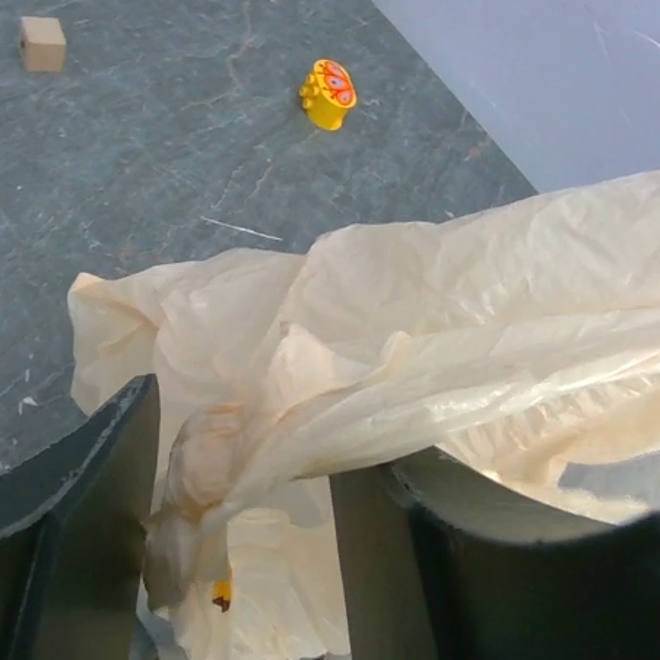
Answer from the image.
Q: How far is the plastic bag seen at (437,310) beyond where the jaws currently end, along the gripper axis? A rough figure will do.
A: 28 millimeters.
Q: What lateral offset separates the plastic bag seen at (437,310) from the gripper's fingertips? A rough figure will do.
A: Right by 53 millimeters.
